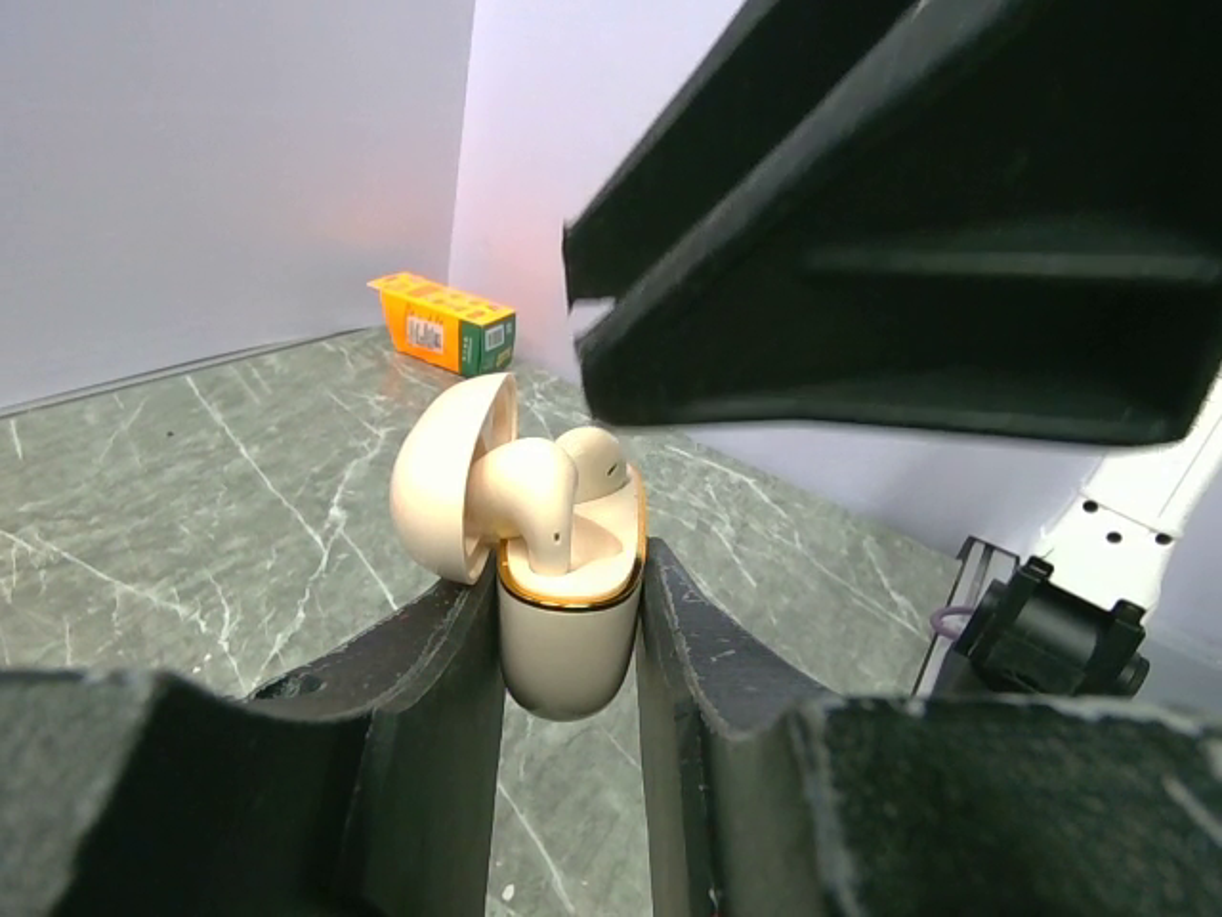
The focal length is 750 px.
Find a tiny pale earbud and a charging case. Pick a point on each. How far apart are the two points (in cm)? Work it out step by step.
Tiny pale earbud: pixel (596, 449), depth ≈ 13.3 cm
Charging case: pixel (566, 625), depth ≈ 10.5 cm
Gap in the image plane ≈ 2.6 cm
Depth gap = 13.3 − 10.5 = 2.8 cm
Distance = √(gap in the image plane² + depth gap²) = √(2.6² + 2.8²) = 3.8 cm
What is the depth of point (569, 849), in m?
0.39
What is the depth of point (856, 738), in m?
0.03
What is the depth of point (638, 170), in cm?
13.1
